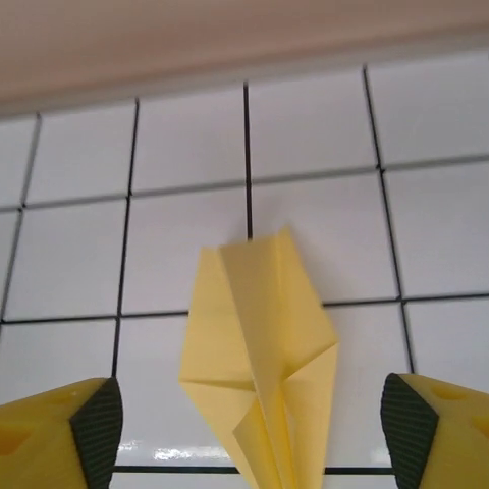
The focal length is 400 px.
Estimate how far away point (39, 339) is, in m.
0.301
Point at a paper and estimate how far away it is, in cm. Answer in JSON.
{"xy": [258, 369], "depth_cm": 25.4}
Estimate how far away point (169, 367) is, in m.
0.277
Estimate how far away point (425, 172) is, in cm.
29.2
